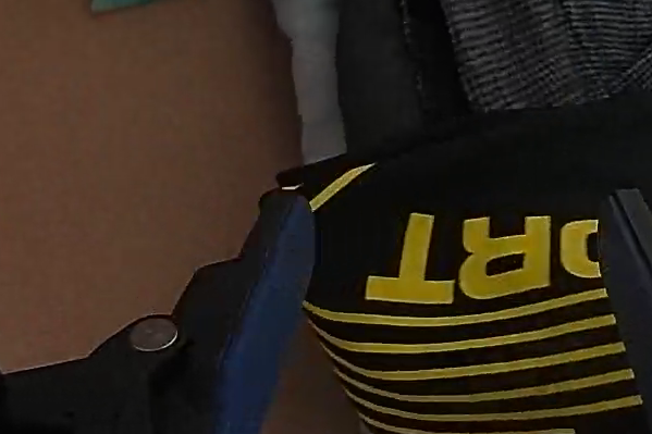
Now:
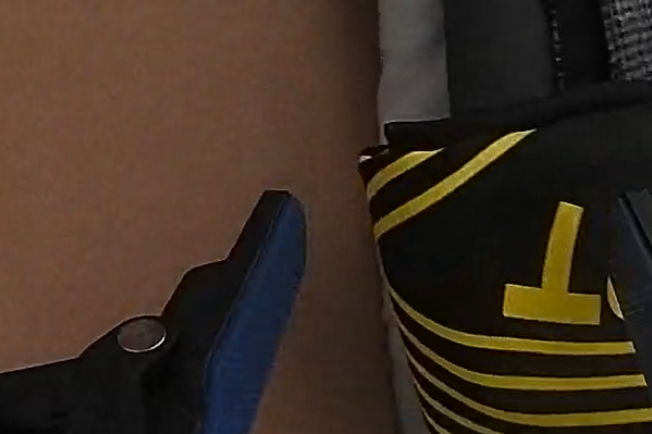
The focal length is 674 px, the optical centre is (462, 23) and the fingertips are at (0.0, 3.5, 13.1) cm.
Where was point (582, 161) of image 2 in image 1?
[447, 180]
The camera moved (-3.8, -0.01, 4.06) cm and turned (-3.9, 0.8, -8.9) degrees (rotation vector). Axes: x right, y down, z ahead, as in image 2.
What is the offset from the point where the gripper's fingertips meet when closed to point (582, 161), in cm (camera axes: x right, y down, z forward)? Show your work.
Match in image 1: (447, 180)
Lens distortion: small
Without the rotation = (447, 180) rotated by (3.9, -0.8, 8.9) degrees = (418, 128)
Parallax in x = 418 − 582 = -164 px
Pixels from centre = 418 − 462 = -44 px
Depth = (focal length × move right − pixels from centre × move ahead) / parallax = (674 × (-3.8) − (-44) × 4.06) / (-164) = (-2561.2 − (-178.64)) / (-164) = -2382.56 / (-164) = 14.5 cm
Right of the camera = (x − centre x) × depth / focal length = (582 − 462) × 14.5 / 674 = 2.6 cm
Down from the camera = (y − centre y) × depth / focal length = (161 − 23) × 14.5 / 674 = 3.0 cm
Offset = (right, down, depth) − fingertips = (2.6, 3.0, 14.5) − (0.0, 3.5, 13.1) = (2.6, -0.5, 1.4) cm
Between the fingers? maybe
